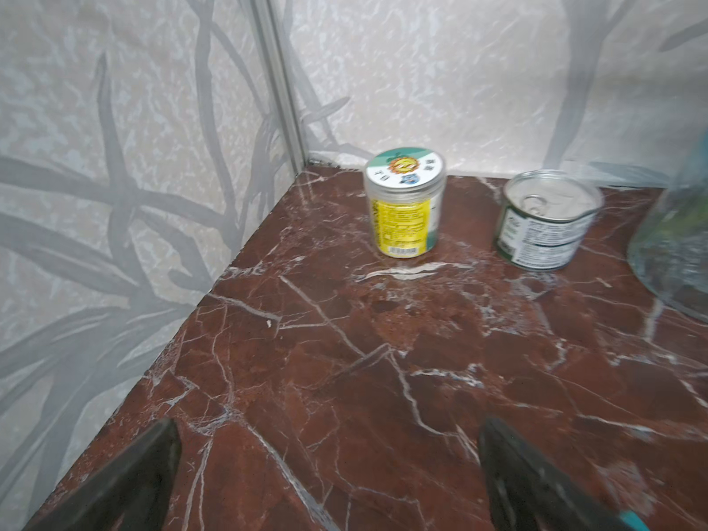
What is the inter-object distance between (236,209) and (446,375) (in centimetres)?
35.1

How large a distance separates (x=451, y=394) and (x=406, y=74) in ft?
1.269

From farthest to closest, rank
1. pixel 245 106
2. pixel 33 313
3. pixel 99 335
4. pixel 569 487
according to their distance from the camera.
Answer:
1. pixel 245 106
2. pixel 99 335
3. pixel 33 313
4. pixel 569 487

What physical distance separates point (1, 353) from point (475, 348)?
15.44 inches

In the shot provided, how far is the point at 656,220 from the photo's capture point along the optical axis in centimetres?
27.9

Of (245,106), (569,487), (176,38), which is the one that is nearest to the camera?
(569,487)

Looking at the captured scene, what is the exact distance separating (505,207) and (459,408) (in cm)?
18.2

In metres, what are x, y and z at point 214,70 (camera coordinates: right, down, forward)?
(-0.179, -0.233, 0.364)

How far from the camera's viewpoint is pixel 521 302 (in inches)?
11.60

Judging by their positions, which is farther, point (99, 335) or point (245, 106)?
point (245, 106)

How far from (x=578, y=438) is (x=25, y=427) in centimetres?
44.0

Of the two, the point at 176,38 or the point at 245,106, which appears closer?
the point at 176,38

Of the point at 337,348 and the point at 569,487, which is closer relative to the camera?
the point at 569,487

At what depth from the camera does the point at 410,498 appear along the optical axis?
203 millimetres

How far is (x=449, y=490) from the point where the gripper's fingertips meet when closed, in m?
0.158

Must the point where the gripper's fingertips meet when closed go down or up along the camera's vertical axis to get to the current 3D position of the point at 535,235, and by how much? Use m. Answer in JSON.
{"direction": "up", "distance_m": 0.076}

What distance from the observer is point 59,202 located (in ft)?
0.774

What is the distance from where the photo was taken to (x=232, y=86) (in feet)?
1.291

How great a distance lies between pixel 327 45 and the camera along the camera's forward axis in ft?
1.399

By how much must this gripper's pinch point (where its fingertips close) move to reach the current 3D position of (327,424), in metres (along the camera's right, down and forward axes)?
(-0.014, 0.069, 0.142)

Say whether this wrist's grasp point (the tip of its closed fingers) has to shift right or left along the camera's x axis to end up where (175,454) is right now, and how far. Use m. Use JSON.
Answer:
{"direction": "left", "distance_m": 0.048}

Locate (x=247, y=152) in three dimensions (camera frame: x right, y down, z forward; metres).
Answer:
(-0.163, -0.161, 0.438)

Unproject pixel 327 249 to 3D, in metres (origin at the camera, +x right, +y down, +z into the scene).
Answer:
(-0.035, -0.018, 0.372)

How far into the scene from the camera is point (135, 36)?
0.274 metres

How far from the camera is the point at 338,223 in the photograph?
0.403m

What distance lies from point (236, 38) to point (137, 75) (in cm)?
16.3

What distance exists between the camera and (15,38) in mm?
198
